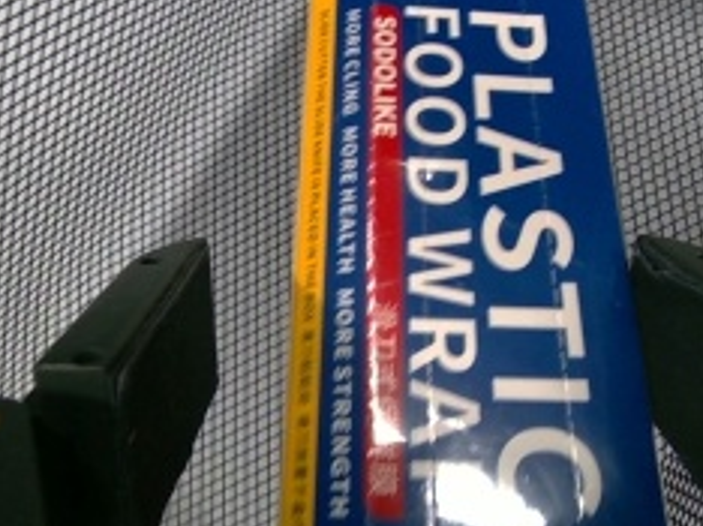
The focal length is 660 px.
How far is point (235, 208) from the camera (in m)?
0.215
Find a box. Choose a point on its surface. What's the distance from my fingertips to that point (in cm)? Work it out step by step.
Where the fingertips would meet: at (417, 272), depth ≈ 11.2 cm
Box: at (470, 470), depth ≈ 8.7 cm
Ahead = object depth - fingertip depth = 8.7 - 11.2 = -2.5 cm
Right of the fingertips ≈ 0.5 cm
Down from the fingertips ≈ 2.5 cm
Straight-line distance = √(ahead² + right² + down²) = √((-2.5)² + 0.5² + 2.5²) = 3.6 cm
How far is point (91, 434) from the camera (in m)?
0.065
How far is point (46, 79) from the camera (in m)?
0.239
